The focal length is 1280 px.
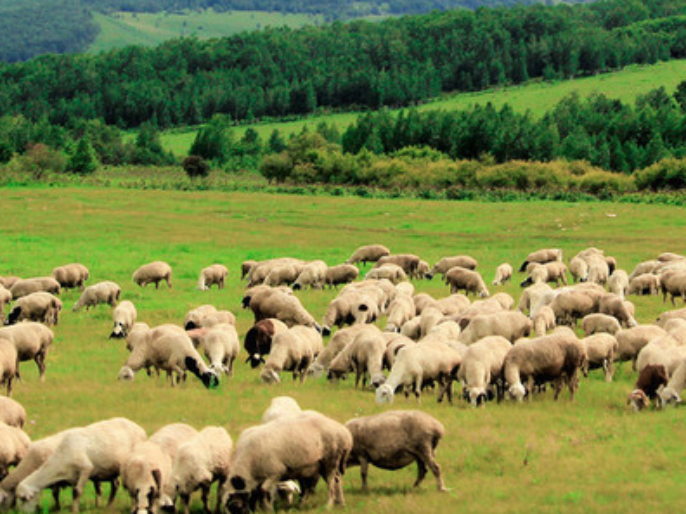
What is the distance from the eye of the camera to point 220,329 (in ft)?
84.1

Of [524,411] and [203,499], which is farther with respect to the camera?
[524,411]

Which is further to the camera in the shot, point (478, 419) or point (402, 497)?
point (478, 419)

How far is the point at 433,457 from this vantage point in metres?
16.6

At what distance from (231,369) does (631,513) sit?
485 inches

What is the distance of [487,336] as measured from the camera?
2499cm

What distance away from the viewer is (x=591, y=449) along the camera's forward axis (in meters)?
18.0

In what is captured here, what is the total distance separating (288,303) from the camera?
105 ft

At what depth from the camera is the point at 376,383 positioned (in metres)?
22.8

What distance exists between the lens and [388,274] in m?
42.5

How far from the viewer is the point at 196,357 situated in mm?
23942

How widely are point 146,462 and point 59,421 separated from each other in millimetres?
5771

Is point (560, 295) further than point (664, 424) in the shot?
Yes

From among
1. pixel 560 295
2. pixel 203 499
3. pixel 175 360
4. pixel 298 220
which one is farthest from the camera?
pixel 298 220

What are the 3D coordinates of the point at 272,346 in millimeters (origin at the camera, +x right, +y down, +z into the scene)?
(-1397, 1792, 25322)

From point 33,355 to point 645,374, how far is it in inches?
459

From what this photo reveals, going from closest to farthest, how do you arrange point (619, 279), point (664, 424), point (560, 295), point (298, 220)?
point (664, 424) < point (560, 295) < point (619, 279) < point (298, 220)

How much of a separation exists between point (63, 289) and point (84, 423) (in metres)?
21.4

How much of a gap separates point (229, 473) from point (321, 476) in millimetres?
1244

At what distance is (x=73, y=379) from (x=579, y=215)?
4798 centimetres

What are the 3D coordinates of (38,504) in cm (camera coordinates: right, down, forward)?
(-368, 300, 1537)

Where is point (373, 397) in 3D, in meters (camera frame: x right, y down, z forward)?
(0.53, 2.46, 22.32)

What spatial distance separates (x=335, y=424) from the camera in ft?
50.7
